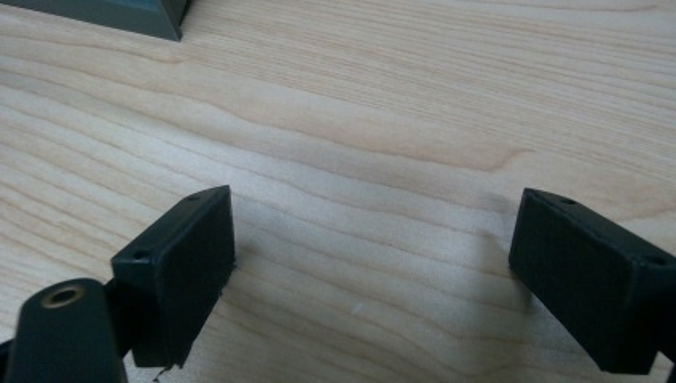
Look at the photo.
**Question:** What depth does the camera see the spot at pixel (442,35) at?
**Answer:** ~5.8 inches

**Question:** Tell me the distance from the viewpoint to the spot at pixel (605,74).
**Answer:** ~5.4 inches

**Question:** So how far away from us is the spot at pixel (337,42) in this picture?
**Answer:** ~5.7 inches

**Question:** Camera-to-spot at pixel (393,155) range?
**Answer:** ~4.7 inches

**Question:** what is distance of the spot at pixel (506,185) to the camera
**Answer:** ~4.5 inches

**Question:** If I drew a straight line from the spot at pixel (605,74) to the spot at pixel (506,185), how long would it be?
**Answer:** ~2.8 inches

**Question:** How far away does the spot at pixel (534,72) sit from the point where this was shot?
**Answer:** ~5.4 inches

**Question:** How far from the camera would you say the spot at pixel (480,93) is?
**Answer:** ~5.2 inches

